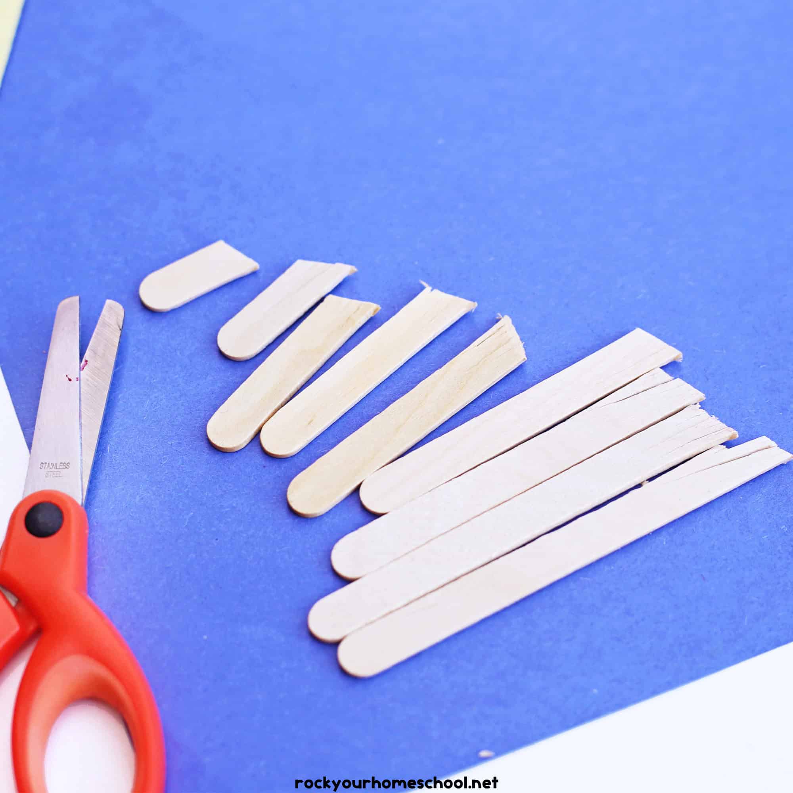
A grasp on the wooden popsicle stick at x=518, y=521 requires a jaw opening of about 1.0 cm.
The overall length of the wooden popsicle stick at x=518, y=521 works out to 10.0 cm.
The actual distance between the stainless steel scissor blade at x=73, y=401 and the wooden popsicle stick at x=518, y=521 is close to 10.5 cm.
